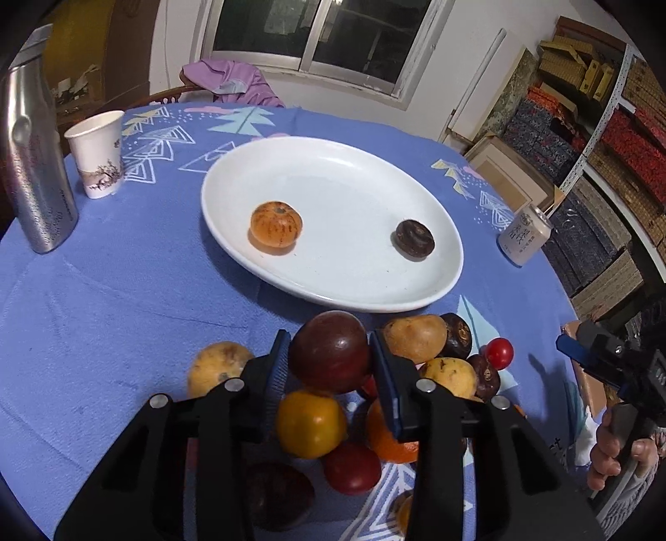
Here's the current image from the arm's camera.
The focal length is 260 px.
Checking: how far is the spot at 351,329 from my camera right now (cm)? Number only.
10.9
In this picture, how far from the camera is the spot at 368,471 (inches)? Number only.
4.0
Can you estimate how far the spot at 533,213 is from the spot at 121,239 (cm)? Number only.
50.6
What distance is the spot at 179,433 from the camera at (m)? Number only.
0.060
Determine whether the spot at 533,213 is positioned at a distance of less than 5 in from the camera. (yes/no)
No
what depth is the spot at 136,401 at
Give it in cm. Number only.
10.7
